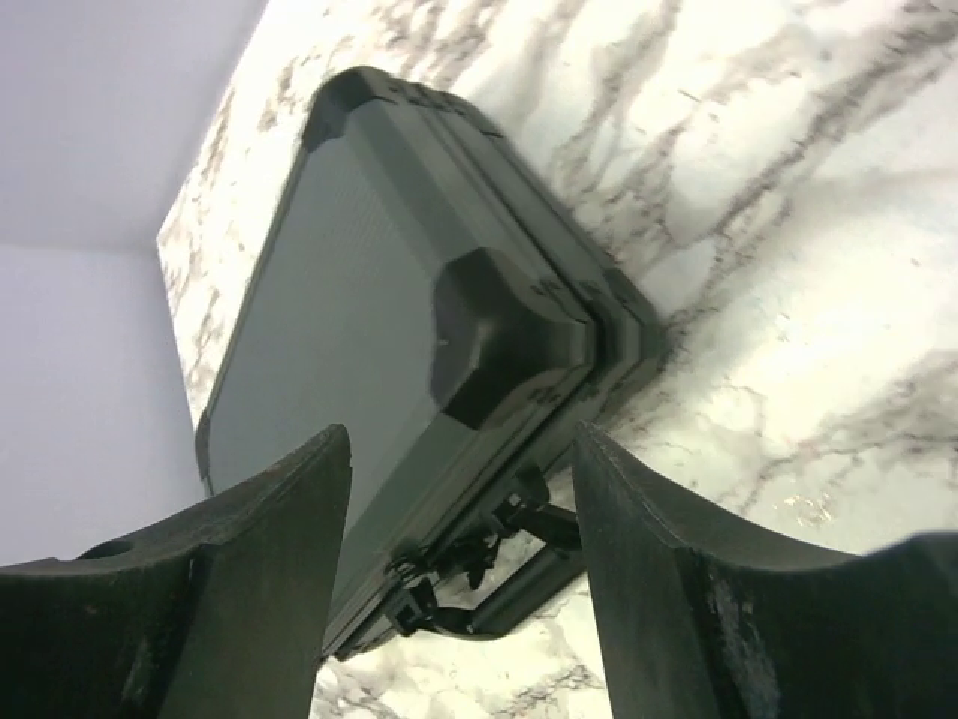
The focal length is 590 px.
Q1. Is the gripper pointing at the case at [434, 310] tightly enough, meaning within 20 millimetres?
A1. no

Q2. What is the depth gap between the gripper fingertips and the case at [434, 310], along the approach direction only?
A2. about 81 millimetres

